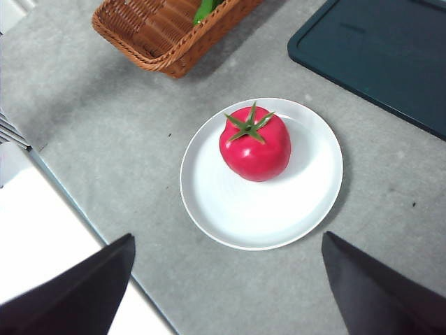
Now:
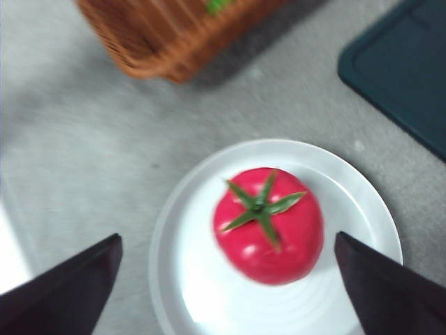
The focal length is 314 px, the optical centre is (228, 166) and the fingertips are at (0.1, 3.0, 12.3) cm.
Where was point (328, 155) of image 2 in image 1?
[289, 102]
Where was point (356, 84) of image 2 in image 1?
[301, 59]
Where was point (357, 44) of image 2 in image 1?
[299, 34]
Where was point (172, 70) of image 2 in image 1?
[175, 66]
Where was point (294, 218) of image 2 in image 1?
[270, 128]
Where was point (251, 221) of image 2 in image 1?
[244, 135]
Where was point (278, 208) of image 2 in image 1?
[260, 124]
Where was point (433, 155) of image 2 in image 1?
[355, 95]
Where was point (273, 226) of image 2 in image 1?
[258, 134]
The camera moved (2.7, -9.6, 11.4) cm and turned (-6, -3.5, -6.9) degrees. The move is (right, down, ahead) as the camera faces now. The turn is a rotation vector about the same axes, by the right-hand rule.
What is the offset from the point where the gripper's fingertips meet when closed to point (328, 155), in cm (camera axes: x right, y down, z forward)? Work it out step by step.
In image 1: (289, 102)
Lens distortion: small
With the camera's turn undone = (289, 102) rotated by (6, 3.5, 6.9) degrees = (321, 75)
Disparity in y = 75 − 155 = -80 px
Pixels from centre = 75 − 166 = -91 px
Depth = (focal length × move down − pixels from centre × move ahead) ÷ disparity = (314 × (-9.6) − (-91) × 11.4) ÷ (-80) = (-3014.4 − (-1037.4)) ÷ (-80) = -1977 ÷ (-80) = 24.7 cm
Right of the camera = (x − centre x) × depth ÷ focal length = (328 − 228) × 24.7 ÷ 314 = 7.9 cm
Down from the camera = (y − centre y) × depth ÷ focal length = (155 − 166) × 24.7 ÷ 314 = -0.9 cm
From the fingertips = (right, down, depth) − fingertips = (7.9, -0.9, 24.7) − (0.1, 3.0, 12.3) = (7.8, -3.9, 12.4) cm
Between the fingers? no
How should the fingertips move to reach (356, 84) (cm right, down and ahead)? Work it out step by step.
In image 1: (301, 59)
Lens distortion: small
With the camera's turn undone = (301, 59) rotated by (6, 3.5, 6.9) degrees = (340, 30)
Disparity in y = 30 − 84 = -54 px
Pixels from centre = 30 − 166 = -136 px
Depth = (focal length × move down − pixels from centre × move ahead) ÷ disparity = (314 × (-9.6) − (-136) × 11.4) ÷ (-54) = (-3014.4 − (-1550.4)) ÷ (-54) = -1464 ÷ (-54) = 27.1 cm
Right of the camera = (x − centre x) × depth ÷ focal length = (356 − 228) × 27.1 ÷ 314 = 11.0 cm
Down from the camera = (y − centre y) × depth ÷ focal length = (84 − 166) × 27.1 ÷ 314 = -7.1 cm
From the fingertips = (right, down, depth) − fingertips = (11.0, -7.1, 27.1) − (0.1, 3.0, 12.3) = (10.9, -10.1, 14.8) cm
Between the fingers? no
